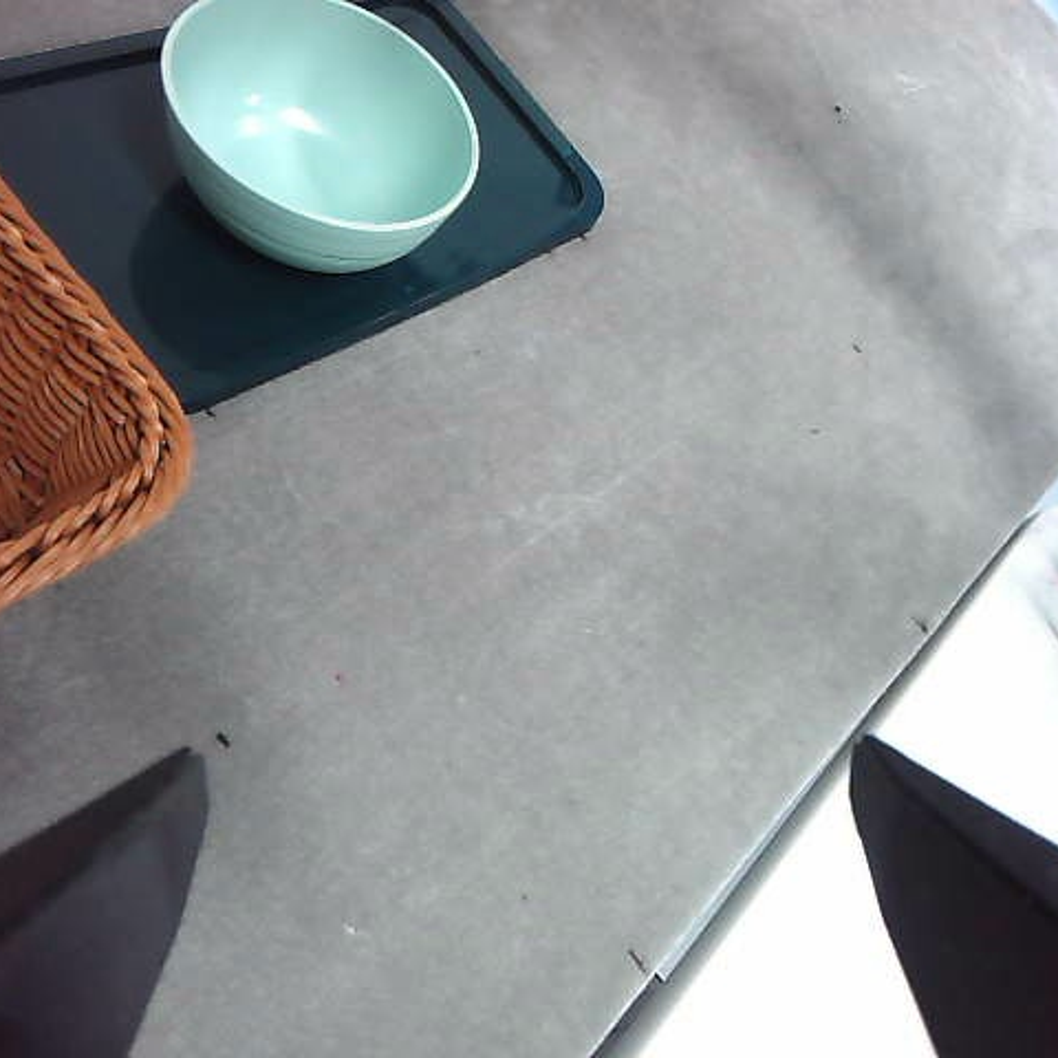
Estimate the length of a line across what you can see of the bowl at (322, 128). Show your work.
True size: about 12.0 cm
Edge pixels: (170, 136), (479, 136)
Size in pixels = 479 - 170 = 309 px
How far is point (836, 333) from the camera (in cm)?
54.4
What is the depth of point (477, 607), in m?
0.380
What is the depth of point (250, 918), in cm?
30.3
